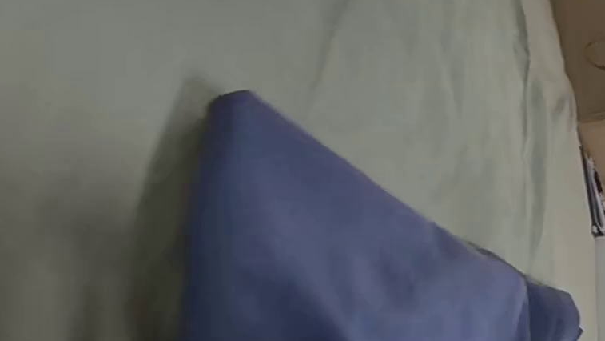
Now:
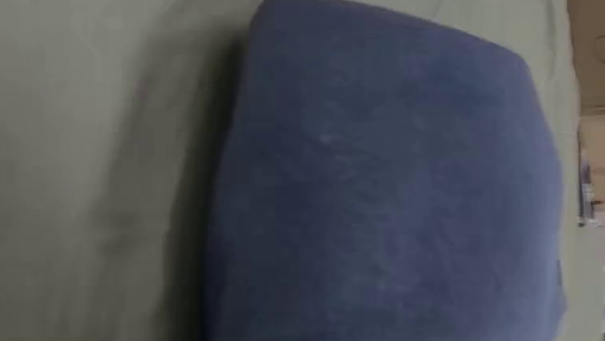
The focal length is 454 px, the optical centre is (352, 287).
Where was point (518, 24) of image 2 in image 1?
[471, 23]
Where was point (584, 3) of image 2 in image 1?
[571, 13]
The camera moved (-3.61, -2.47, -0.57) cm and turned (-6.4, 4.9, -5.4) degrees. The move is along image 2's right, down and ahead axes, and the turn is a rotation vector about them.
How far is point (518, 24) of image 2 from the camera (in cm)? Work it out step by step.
Match in image 1: (471, 23)
Lens distortion: too large to triangulate
Depth by eye ~ 26.4 cm
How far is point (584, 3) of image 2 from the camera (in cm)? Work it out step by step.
Match in image 1: (571, 13)
Lens distortion: too large to triangulate
Depth by eye ~ 76.2 cm
